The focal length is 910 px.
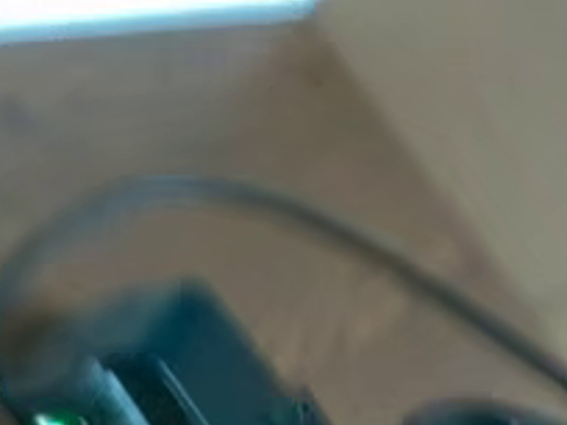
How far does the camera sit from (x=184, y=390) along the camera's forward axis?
23.1 cm

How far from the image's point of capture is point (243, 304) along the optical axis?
70.3cm

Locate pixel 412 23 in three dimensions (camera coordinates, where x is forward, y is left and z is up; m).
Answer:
(0.978, -0.126, 0.194)

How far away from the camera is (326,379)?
71.6cm

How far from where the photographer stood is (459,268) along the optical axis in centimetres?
93.5

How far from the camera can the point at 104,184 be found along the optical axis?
2.231ft

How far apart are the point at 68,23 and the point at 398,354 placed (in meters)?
0.399

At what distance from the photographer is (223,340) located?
25.1 centimetres

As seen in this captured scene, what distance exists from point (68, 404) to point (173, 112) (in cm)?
57.1

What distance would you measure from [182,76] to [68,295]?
0.298 m

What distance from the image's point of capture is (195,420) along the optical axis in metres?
0.232

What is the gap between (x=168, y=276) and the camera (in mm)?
669

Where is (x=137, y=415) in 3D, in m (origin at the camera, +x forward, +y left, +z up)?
(0.235, 0.039, -0.054)

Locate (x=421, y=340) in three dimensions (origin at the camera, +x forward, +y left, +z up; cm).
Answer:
(82.6, -11.4, -11.2)

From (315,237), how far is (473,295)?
0.642 feet

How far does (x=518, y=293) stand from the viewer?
97.3 centimetres
